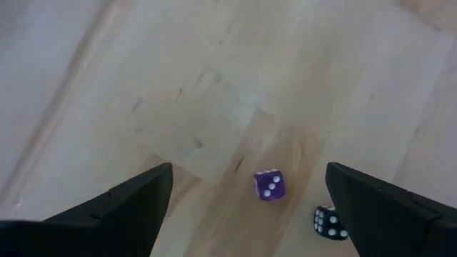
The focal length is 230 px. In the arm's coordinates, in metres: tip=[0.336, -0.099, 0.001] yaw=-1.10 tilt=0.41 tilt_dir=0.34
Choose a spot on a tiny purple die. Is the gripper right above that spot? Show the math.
Tiny purple die: pixel (268, 178)
Spot straight below the gripper: (247, 167)
Gap right in the picture ≈ 0.010 m
Gap up in the picture ≈ -0.005 m
Picture right, in the arm's axes = (cos(yaw), sin(yaw)) = (cos(-1.10), sin(-1.10)) = (0.454, -0.891)
Picture up, in the arm's axes = (-sin(yaw), cos(yaw)) = (0.891, 0.454)
Move = gap right * picture right + gap up * picture up = 0.010 * (0.454, -0.891) + (-0.005) * (0.891, 0.454) = (0.000, -0.011) m
Target = tip + move = (0.336, -0.099) + (0.000, -0.011) = (0.336, -0.110) m
Distance to move = sqrt(0.000^2 + (-0.011)^2) = 0.011 m
Lined up (within 0.02 m)? 0.011 < 0.02, so yes
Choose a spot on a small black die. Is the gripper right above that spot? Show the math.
Small black die: pixel (329, 228)
Spot straight below the gripper: (247, 167)
Gap right in the picture ≈ 0.039 m
Gap up in the picture ≈ -0.030 m
Picture right, in the arm's axes = (cos(yaw), sin(yaw)) = (cos(-1.10), sin(-1.10)) = (0.454, -0.891)
Picture up, in the arm's axes = (-sin(yaw), cos(yaw)) = (0.891, 0.454)
Move = gap right * picture right + gap up * picture up = 0.039 * (0.454, -0.891) + (-0.030) * (0.891, 0.454) = (-0.009, -0.048) m
Target = tip + move = (0.336, -0.099) + (-0.009, -0.048) = (0.327, -0.147) m
Distance to move = sqrt((-0.009)^2 + (-0.048)^2) = 0.049 m
Lined up (within 0.02 m)? 0.049 >= 0.02, so no
